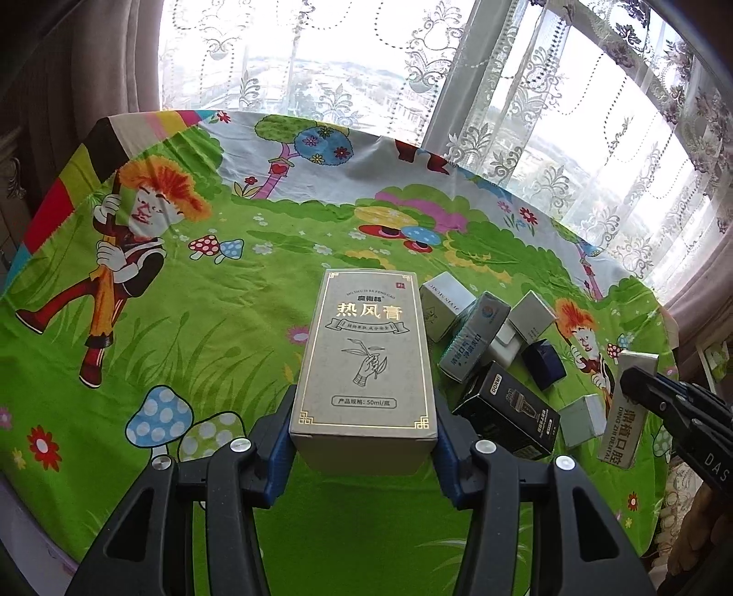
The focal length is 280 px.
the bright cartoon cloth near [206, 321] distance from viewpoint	205 mm
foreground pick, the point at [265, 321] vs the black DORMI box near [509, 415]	the black DORMI box near [509, 415]
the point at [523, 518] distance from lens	158 mm
